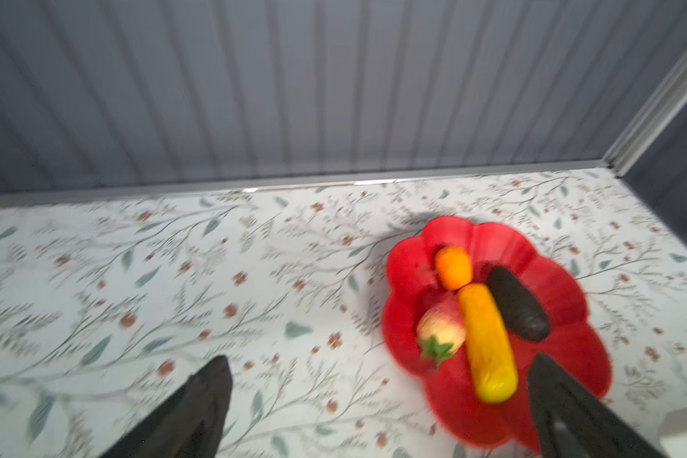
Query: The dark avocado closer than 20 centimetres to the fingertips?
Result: No
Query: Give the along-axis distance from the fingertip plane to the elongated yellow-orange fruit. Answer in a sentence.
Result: The fingertips would draw even with the elongated yellow-orange fruit after a forward move of 16.4 centimetres.
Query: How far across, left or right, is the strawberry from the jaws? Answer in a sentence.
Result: The off-center distance of the strawberry from the gripper centerline is 6.9 centimetres right.
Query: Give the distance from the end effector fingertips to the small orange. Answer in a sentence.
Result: Measured from the fingertips, the small orange is 29.6 centimetres away.
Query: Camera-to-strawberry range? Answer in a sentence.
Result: The distance between the lens and the strawberry is 31.5 centimetres.
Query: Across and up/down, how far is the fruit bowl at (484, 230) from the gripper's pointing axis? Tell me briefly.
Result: Move 15.3 centimetres right and 14.1 centimetres down.
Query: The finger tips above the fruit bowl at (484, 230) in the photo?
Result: No.
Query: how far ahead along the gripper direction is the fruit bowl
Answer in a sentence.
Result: To be level with the fruit bowl, the gripper must still advance 29.7 centimetres.
